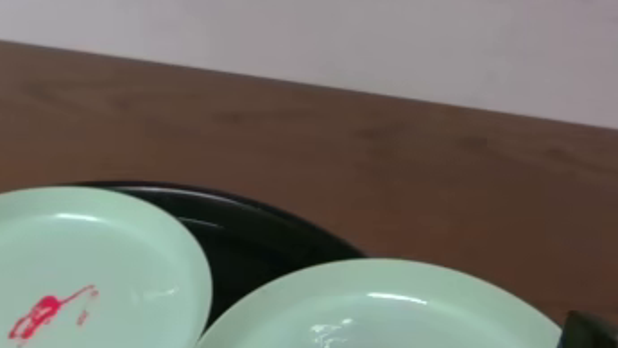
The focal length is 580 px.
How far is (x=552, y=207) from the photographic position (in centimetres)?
45.5

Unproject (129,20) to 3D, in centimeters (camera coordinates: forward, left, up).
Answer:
(58.2, 18.6, 15.9)

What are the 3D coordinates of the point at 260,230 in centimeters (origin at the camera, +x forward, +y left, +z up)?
(37.4, 3.2, -3.6)

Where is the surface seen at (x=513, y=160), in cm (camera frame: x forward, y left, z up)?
(51.0, -17.1, 1.2)

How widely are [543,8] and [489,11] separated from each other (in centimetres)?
4.5

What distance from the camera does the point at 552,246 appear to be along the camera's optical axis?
41.3cm

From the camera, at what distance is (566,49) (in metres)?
0.55

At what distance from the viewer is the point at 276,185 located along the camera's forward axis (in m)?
0.44

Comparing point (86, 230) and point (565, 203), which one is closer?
point (86, 230)

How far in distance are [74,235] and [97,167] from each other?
89 millimetres

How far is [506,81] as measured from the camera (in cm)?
57.3

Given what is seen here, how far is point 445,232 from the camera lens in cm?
41.4

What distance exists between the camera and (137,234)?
0.36 m

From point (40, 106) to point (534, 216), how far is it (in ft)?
1.37

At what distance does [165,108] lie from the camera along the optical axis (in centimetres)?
52.1

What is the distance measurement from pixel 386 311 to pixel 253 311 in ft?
0.23

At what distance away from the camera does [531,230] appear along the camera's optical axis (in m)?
0.43

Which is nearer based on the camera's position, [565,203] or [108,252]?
[108,252]

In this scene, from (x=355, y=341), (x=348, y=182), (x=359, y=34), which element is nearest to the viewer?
(x=355, y=341)

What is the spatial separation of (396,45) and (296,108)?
0.12 meters

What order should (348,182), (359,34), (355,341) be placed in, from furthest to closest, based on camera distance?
(359,34) > (348,182) > (355,341)

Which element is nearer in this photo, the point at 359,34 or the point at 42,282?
the point at 42,282

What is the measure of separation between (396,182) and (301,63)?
187 millimetres
